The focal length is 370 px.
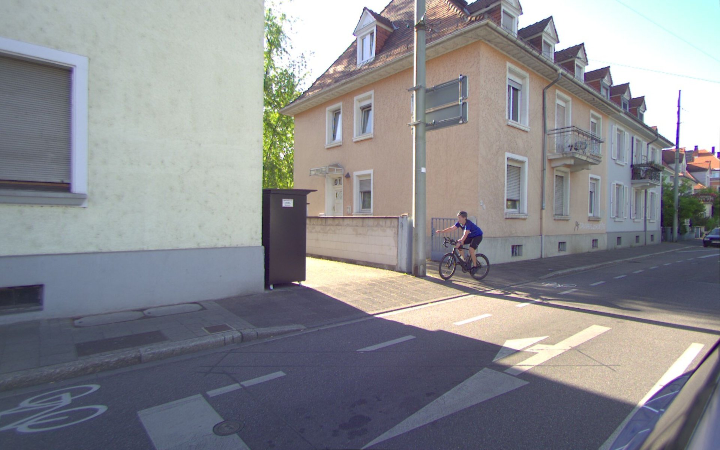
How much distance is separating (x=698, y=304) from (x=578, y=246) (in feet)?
36.5

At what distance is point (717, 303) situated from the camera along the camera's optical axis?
714 cm

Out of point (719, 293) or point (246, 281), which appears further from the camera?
point (719, 293)

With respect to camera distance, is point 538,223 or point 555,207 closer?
point 538,223

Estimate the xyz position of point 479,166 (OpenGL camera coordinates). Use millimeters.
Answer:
(4045, 1706, -12105)

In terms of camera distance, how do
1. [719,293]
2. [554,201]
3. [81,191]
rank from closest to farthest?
[81,191] < [719,293] < [554,201]

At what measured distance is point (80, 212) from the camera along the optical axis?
17.7 feet

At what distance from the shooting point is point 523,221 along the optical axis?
14.0 metres

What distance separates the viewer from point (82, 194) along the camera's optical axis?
5299 mm

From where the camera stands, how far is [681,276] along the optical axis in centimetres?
1087

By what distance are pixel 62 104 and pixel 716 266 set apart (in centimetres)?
1929

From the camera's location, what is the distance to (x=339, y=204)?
60.3ft

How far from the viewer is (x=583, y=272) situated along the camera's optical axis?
1156 cm

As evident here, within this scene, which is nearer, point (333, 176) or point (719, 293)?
point (719, 293)

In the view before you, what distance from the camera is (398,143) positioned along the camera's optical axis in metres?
14.9

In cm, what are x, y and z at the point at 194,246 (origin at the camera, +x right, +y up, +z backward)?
(-277, -43, -639)

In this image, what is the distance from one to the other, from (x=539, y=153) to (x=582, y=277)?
6016mm

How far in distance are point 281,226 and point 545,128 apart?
41.1ft

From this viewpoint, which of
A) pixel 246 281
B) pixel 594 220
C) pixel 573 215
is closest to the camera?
pixel 246 281

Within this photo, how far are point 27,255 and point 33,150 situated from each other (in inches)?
54.8

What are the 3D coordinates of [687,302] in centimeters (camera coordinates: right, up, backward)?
(637, -152, -715)

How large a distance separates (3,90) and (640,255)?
21593 millimetres

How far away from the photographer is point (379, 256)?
35.1ft
